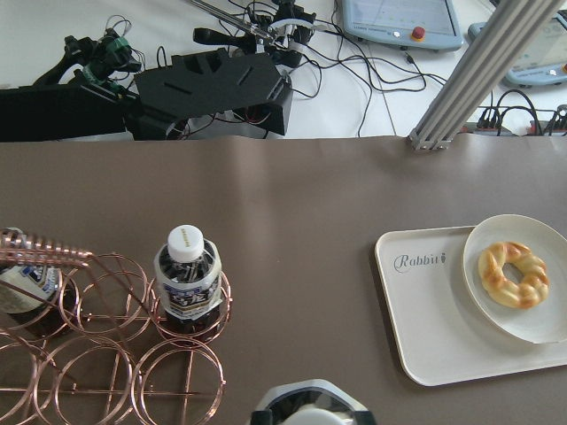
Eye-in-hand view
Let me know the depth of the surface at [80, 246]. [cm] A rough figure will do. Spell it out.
Fifty-seven centimetres
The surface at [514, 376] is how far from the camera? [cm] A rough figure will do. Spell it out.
Fifty-eight centimetres
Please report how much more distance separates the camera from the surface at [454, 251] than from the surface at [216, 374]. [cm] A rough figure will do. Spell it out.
Fourteen centimetres
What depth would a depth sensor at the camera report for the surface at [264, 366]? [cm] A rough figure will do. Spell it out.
Fifty-three centimetres
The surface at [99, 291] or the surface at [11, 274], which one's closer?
The surface at [11, 274]
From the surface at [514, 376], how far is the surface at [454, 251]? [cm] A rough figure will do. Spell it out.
Nineteen centimetres
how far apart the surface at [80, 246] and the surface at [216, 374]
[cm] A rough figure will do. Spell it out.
Twenty-six centimetres
